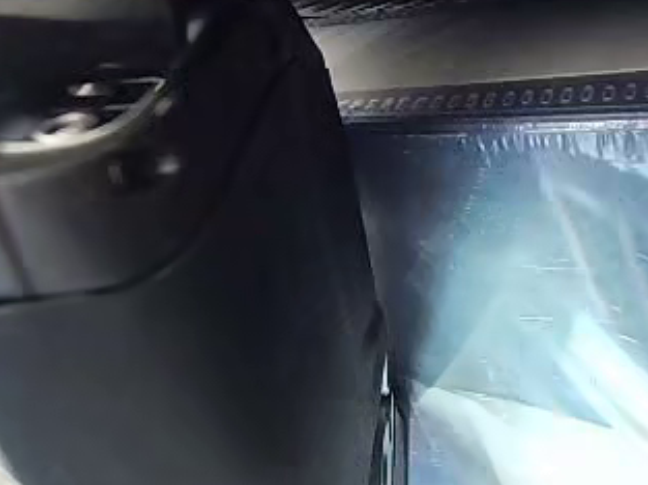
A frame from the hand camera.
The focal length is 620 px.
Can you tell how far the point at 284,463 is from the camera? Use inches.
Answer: 3.0
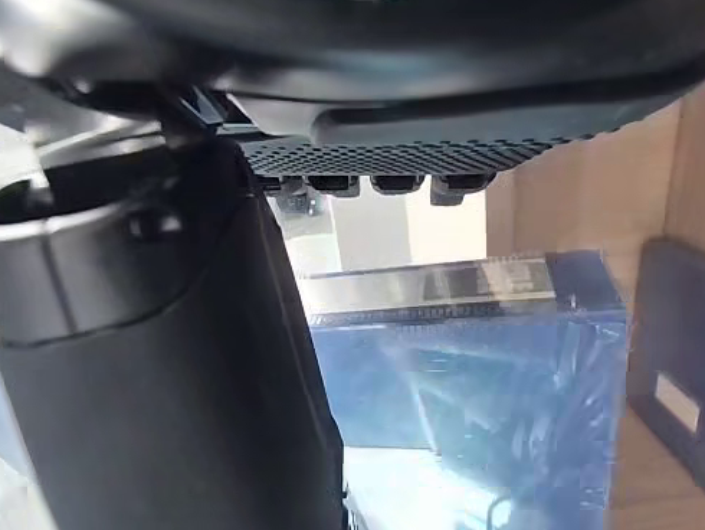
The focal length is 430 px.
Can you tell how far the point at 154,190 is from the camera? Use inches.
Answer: 1.8
